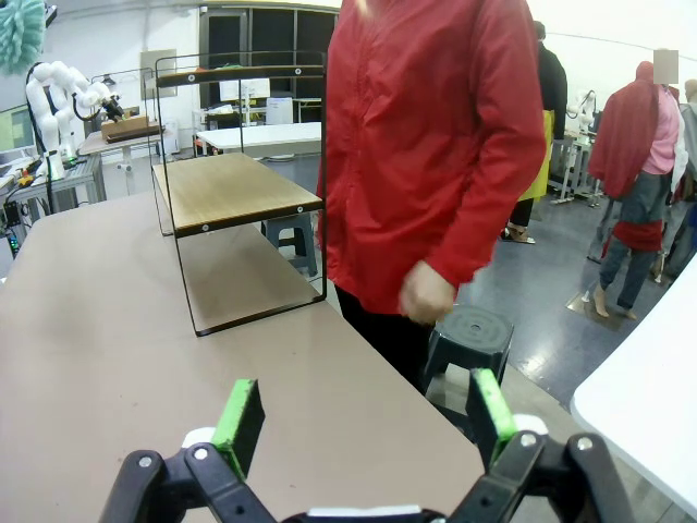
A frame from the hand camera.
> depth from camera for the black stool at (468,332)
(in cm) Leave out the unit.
126.4
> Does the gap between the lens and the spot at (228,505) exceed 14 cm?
No.
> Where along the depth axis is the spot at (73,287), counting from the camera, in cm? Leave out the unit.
60.9
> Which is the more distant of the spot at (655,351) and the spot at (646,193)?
spot at (646,193)
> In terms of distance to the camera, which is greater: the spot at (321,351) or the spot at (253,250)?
spot at (253,250)
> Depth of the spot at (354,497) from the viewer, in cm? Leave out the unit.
31.9
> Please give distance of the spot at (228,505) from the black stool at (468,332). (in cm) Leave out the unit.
127.2
